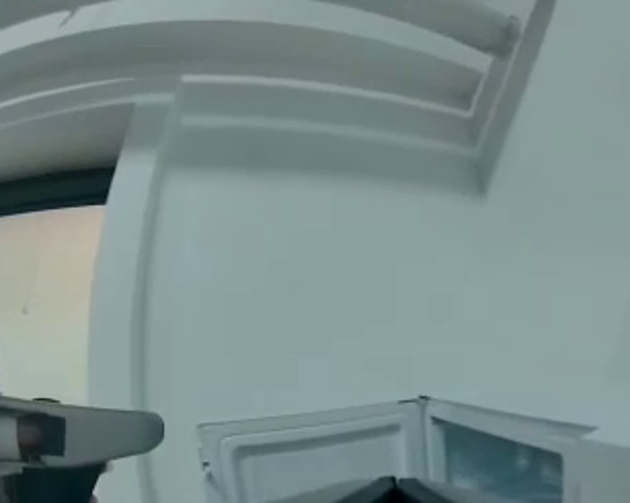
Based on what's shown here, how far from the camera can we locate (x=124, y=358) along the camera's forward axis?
642mm

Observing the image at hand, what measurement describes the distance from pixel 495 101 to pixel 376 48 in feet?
1.342

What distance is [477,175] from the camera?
93.2cm

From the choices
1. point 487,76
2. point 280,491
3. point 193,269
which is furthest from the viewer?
point 487,76

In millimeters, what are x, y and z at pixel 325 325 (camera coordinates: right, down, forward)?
(20, 171, 717)

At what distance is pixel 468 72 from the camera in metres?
0.960

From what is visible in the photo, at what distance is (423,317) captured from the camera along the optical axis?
73.7 cm

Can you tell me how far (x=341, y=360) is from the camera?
0.688m

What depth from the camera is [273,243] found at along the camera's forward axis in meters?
0.788

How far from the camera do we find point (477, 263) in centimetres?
80.6

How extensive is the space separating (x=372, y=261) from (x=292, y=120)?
491 mm

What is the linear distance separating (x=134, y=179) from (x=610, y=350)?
3.692ft

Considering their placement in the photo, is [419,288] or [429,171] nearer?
[419,288]

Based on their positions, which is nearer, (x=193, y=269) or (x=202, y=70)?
(x=193, y=269)

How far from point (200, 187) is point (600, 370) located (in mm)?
1009

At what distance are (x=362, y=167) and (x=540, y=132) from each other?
0.488m

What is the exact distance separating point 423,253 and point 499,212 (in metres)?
0.264

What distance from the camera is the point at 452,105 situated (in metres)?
1.035

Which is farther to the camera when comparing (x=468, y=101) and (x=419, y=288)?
(x=468, y=101)

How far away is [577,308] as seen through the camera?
1.573 ft

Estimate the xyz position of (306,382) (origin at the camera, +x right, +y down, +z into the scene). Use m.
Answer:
(-0.028, 0.293, 0.667)

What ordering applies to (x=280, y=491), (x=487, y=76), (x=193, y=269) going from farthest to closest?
(x=487, y=76), (x=193, y=269), (x=280, y=491)

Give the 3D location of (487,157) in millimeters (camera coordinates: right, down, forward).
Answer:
(518, -322, 884)
